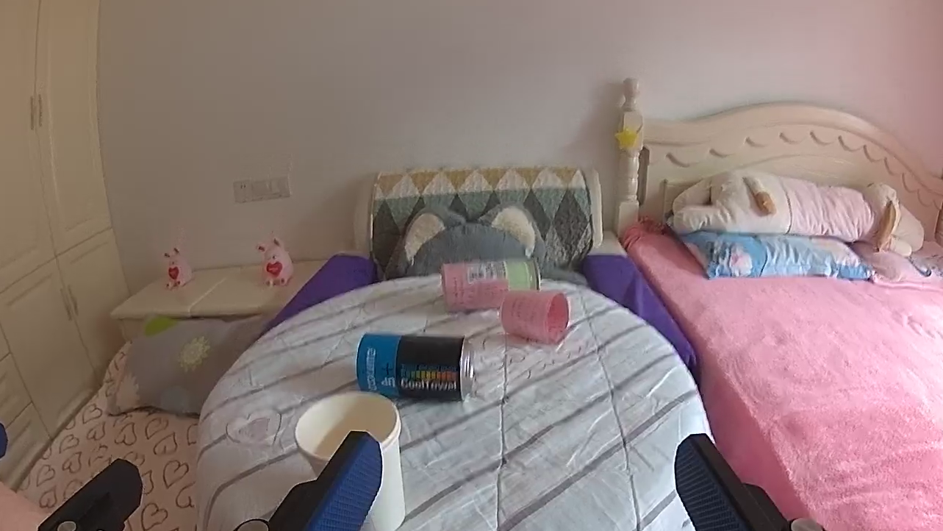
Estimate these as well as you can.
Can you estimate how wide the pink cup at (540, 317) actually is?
5.8 centimetres

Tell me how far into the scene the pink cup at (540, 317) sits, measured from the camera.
53.6 centimetres

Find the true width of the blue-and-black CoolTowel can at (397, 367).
6.1 centimetres

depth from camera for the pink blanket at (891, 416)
60.0 centimetres

